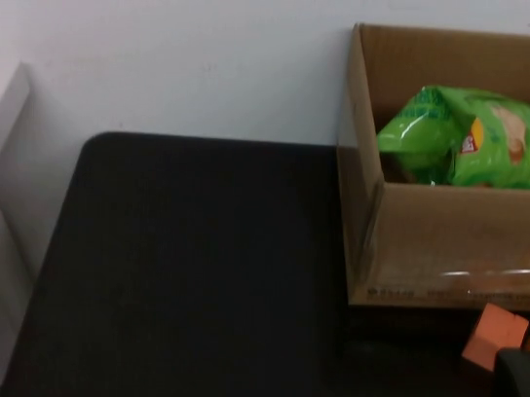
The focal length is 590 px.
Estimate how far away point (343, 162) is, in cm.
60.1
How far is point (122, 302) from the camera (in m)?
0.509
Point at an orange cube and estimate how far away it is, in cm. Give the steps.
Pixel: (499, 330)
Opposite edges: (483, 366), (509, 313)
Apparent size = sqrt((509 - 483)**2 + (366 - 313)**2) = 59 px
True size ~ 5.0 cm
Depth = focal length * true size / apparent size = 590 * 5.0 / 59 = 50.0 cm
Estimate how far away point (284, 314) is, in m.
0.515
